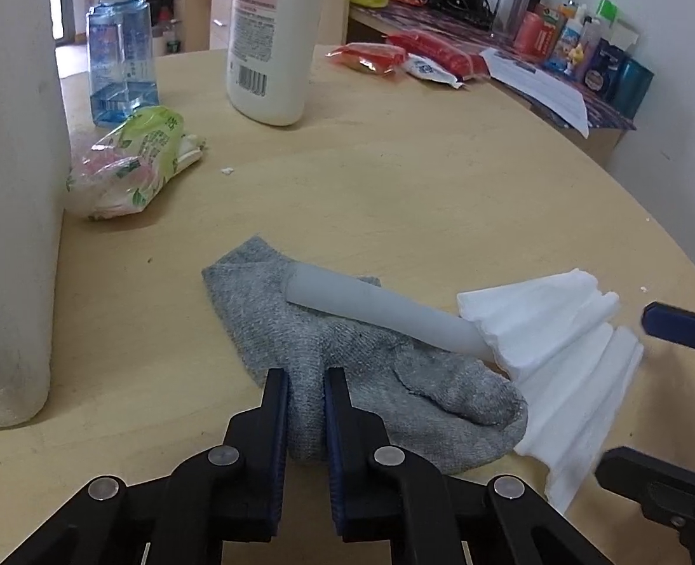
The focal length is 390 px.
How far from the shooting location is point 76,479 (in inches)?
3.60

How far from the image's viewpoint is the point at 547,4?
2.463 feet

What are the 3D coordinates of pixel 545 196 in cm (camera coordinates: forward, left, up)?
(27.7, -15.8, 6.7)

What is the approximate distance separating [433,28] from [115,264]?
77.5 centimetres

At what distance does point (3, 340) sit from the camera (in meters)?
0.075

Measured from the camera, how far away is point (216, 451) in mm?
78

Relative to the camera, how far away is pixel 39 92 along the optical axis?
11.5cm

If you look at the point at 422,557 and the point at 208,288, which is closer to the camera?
the point at 422,557

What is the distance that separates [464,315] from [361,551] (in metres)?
0.093

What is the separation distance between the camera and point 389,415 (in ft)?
0.405

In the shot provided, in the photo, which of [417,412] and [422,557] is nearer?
[422,557]

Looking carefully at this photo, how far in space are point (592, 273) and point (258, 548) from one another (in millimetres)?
247

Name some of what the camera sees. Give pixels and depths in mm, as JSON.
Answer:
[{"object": "round wooden table", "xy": [396, 192], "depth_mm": 227}, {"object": "tall lotion bottle", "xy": [276, 15], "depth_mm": 188}, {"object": "wipes packet", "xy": [135, 161], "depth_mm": 152}, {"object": "blue spray bottle", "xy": [121, 53], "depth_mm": 183}, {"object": "cloth", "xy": [554, 346], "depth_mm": 150}, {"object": "pale soft tube", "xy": [378, 310], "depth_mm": 136}]

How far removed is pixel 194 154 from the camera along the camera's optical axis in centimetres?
19.8

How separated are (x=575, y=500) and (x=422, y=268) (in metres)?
0.131

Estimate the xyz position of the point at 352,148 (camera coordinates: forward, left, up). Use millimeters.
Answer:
(251, -5, 89)

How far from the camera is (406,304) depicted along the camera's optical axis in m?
0.140

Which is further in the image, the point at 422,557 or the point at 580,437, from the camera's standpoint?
the point at 580,437
